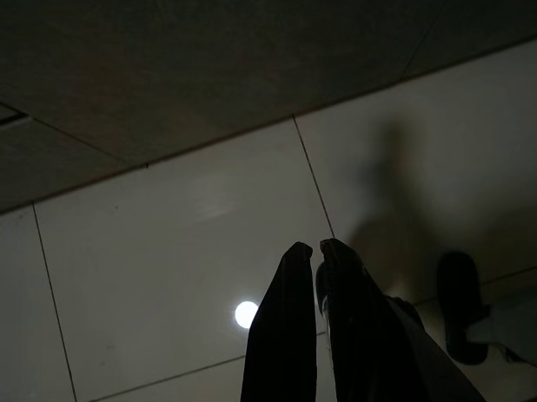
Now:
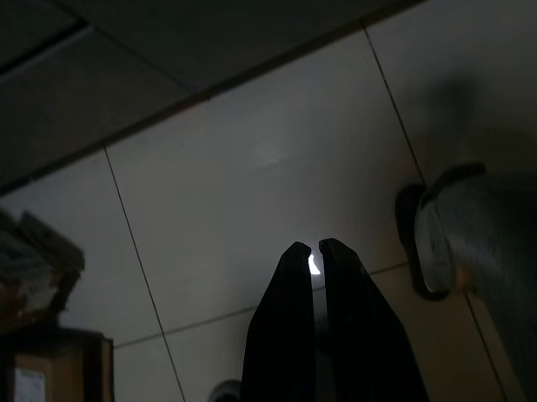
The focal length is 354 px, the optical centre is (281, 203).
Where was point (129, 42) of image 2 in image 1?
[68, 128]
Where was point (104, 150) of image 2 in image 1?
[32, 207]
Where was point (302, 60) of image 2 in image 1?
[238, 140]
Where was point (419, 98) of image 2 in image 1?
[338, 183]
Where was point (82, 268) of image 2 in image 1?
out of view
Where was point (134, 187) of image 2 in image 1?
[61, 248]
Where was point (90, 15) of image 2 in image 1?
[30, 109]
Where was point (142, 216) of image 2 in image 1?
[67, 278]
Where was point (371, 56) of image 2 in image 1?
[298, 142]
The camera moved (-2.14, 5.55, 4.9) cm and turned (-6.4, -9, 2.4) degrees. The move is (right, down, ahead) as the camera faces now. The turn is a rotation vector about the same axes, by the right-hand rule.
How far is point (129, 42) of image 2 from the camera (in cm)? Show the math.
Same point in image 1: (68, 128)
Lens distortion: small
Without the rotation = (68, 128) rotated by (6.4, 9, -2.4) degrees = (130, 101)
Parallax in y = 101 - 42 = 59 px
Pixels from centre = 101 - 203 = -102 px
Depth = (focal length · move down - pixels from centre · move ahead) / parallax = (354 · 5.55 - (-102) · 4.9) / 59 = (1964.7 - (-499.8)) / 59 = 2464.5 / 59 = 41.8 cm
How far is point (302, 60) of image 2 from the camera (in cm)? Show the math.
Same point in image 1: (238, 140)
Lens distortion: small
Without the rotation = (238, 140) rotated by (6.4, 9, -2.4) degrees = (290, 100)
Parallax in y = 100 - 60 = 40 px
Pixels from centre = 100 - 203 = -103 px
Depth = (focal length · move down - pixels from centre · move ahead) / parallax = (354 · 5.55 - (-103) · 4.9) / 40 = (1964.7 - (-504.7)) / 40 = 2469.4 / 40 = 61.7 cm
